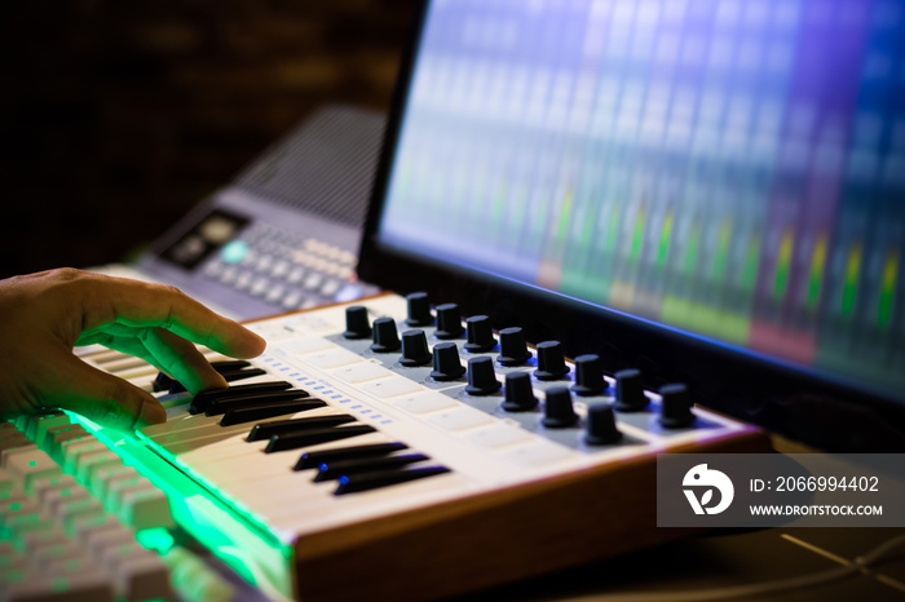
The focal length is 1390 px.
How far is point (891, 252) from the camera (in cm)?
51.5
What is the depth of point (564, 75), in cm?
66.0
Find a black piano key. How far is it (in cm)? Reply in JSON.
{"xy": [384, 478], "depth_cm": 51.3}
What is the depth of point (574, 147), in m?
0.650
